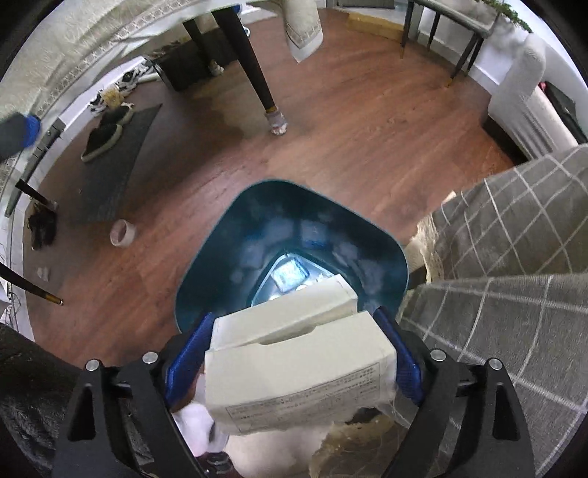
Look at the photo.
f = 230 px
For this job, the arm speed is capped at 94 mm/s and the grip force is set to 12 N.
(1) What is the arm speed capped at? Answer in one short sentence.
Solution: The arm speed is capped at 94 mm/s.
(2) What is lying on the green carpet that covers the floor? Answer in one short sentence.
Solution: The floor isn't covered in green carpet; it is reddish-brown and looks like wood.
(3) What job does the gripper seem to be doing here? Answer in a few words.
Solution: Moving a box into or out of a bin
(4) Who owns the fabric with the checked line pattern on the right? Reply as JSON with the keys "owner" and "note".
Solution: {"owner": null, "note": "The photo can't show who owns it."}
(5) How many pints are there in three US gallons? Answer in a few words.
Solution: 24 US pints
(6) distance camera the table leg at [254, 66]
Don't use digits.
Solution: forty centimetres
